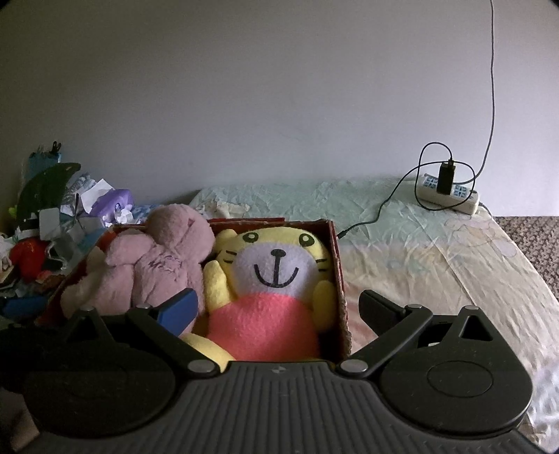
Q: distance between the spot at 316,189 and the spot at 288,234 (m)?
It comes to 0.442m.

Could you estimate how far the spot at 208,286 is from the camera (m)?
0.206m.

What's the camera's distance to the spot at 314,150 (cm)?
It's 66.3cm away.

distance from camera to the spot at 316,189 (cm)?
Its depth is about 66.3cm.

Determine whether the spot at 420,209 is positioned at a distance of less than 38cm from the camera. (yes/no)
no

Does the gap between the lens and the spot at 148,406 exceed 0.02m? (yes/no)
yes

